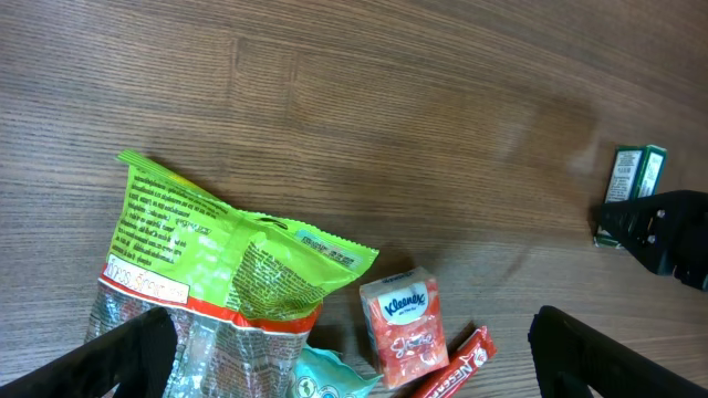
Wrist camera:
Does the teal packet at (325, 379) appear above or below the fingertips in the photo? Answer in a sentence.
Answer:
In the photo, the teal packet at (325, 379) is below the fingertips.
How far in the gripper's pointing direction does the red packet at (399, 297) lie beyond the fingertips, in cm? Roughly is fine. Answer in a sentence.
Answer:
Ignoring sideways offset, the red packet at (399, 297) is ahead of the fingertips along the tool axis by 12cm.
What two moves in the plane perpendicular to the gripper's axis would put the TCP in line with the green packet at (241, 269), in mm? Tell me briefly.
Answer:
Move the gripper 58mm to the left and 42mm down.
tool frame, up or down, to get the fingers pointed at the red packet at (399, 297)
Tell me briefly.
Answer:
Move the gripper down.
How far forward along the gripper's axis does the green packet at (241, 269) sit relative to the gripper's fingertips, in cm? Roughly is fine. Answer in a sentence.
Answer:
The gripper's remaining advance to be level with the green packet at (241, 269) is 8cm.
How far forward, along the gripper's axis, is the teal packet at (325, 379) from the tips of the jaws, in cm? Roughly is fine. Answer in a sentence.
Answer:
The teal packet at (325, 379) lies ahead of the gripper tips, along the gripper axis, by 9cm.
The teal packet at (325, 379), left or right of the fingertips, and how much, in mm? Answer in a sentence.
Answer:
Relative to the jaws, the side-to-side position of the teal packet at (325, 379) is 18mm to the left.
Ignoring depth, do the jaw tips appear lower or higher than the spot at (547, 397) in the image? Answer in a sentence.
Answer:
The jaw tips are higher in the image.
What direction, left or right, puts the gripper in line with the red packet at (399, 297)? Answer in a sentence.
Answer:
Aligning the TCP with the red packet at (399, 297) requires a shift to the right.
